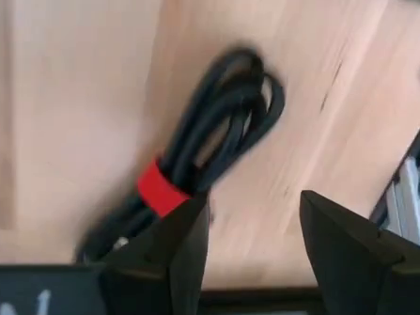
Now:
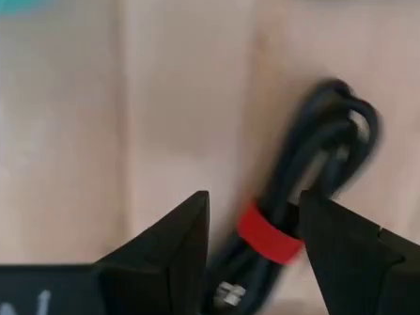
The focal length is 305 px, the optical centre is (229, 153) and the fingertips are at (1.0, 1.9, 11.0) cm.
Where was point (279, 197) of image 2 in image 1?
[179, 159]
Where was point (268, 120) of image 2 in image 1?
[179, 78]
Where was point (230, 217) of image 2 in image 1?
[132, 174]
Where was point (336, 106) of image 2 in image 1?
[249, 73]
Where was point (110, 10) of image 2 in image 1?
out of view
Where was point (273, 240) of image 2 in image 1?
[170, 197]
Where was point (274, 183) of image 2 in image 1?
[176, 145]
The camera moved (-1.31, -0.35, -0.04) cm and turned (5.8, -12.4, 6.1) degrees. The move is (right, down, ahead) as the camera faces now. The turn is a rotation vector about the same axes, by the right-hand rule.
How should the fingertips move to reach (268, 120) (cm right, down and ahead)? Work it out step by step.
In image 1: (179, 78)
Lens distortion: small
With the camera's turn undone = (179, 78) rotated by (-5.8, 12.4, -6.1) degrees = (240, 113)
Disparity in x = 240 - 268 = -28 px
Pixels from centre = 240 - 229 = 11 px
Depth = (focal length · move right - pixels from centre · move ahead) / disparity = (305 · (-1.31) - 11 · (-0.04)) / (-28) = (-399.55 - (-0.44)) / (-28) = -399.11 / (-28) = 14.3 cm
Right of the camera = (x - centre x) · depth / focal length = (268 - 229) · 14.3 / 305 = 1.8 cm
Down from the camera = (y - centre y) · depth / focal length = (120 - 153) · 14.3 / 305 = -1.5 cm
Offset = (right, down, depth) - fingertips = (1.8, -1.5, 14.3) - (1.0, 1.9, 11.0) = (0.8, -3.4, 3.3) cm
Between the fingers? no
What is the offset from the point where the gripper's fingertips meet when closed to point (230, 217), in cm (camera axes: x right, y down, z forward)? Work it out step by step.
In image 1: (132, 174)
Lens distortion: small
With the camera's turn undone = (132, 174) rotated by (-5.8, 12.4, -6.1) degrees = (204, 210)
Disparity in x = 204 - 230 = -26 px
Pixels from centre = 204 - 229 = -25 px
Depth = (focal length · move right - pixels from centre · move ahead) / disparity = (305 · (-1.31) - (-25) · (-0.04)) / (-26) = (-399.55 - 1) / (-26) = -400.55 / (-26) = 15.4 cm
Right of the camera = (x - centre x) · depth / focal length = (230 - 229) · 15.4 / 305 = 0.1 cm
Down from the camera = (y - centre y) · depth / focal length = (217 - 153) · 15.4 / 305 = 3.2 cm
Offset = (right, down, depth) - fingertips = (0.1, 3.2, 15.4) - (1.0, 1.9, 11.0) = (-0.9, 1.3, 4.4) cm
Between the fingers? no
